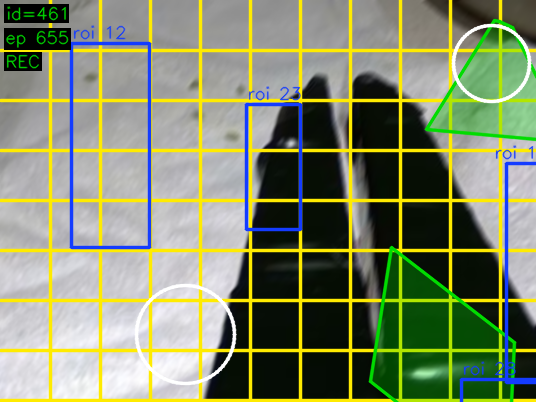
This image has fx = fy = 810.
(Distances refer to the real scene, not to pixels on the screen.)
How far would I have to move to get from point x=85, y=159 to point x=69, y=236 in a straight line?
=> 5.0 cm.
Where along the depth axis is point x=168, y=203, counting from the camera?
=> 39.9 cm.
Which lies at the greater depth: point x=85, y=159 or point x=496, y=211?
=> Point x=85, y=159.
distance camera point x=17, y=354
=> 34.2 cm.
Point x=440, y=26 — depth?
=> 50.3 cm.
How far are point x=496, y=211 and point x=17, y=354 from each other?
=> 20.7 cm.
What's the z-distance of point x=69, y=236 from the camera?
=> 38.5 cm.
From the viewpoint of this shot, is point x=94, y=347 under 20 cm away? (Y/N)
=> N.
